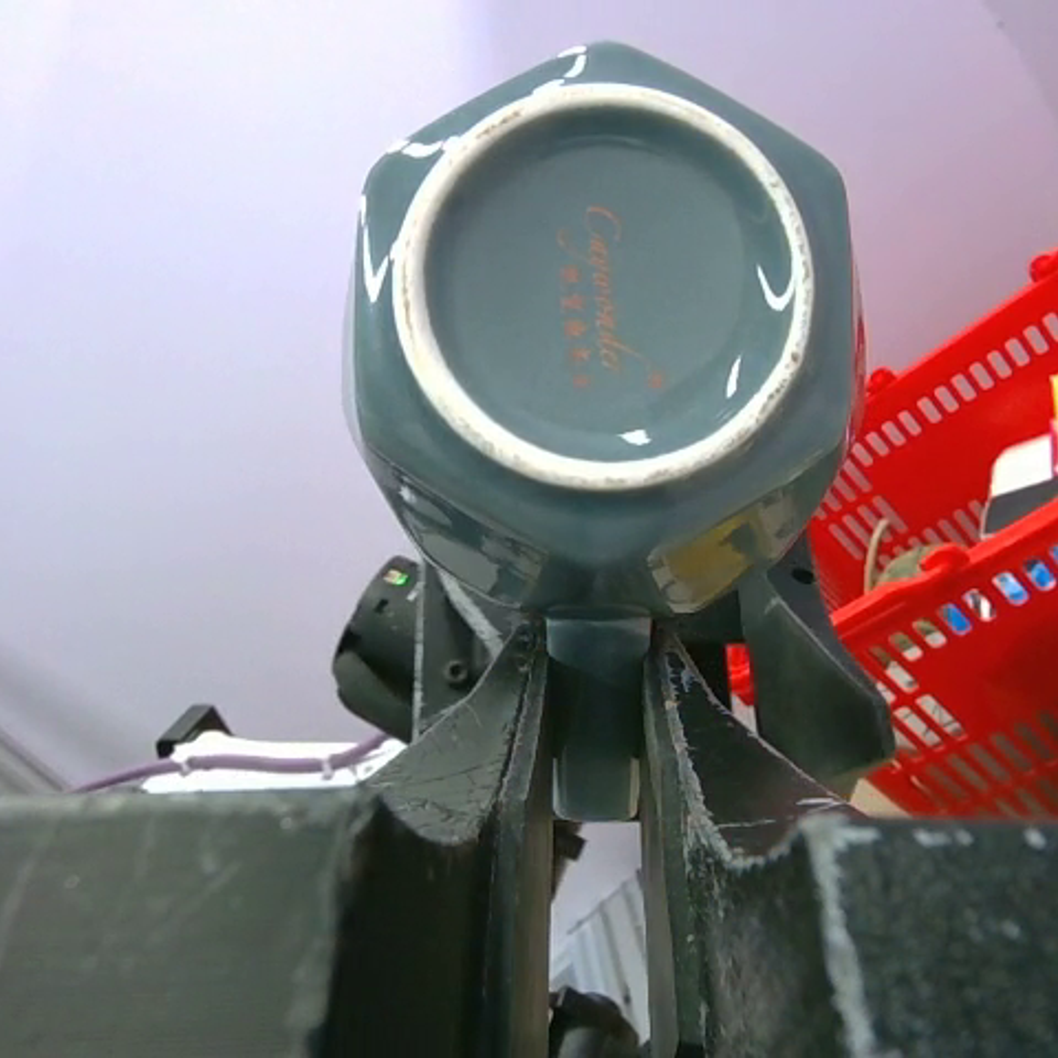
Q: How wide does the hand have to open to take the dark teal ceramic mug at (607,353)?
A: I'd estimate 57 millimeters.
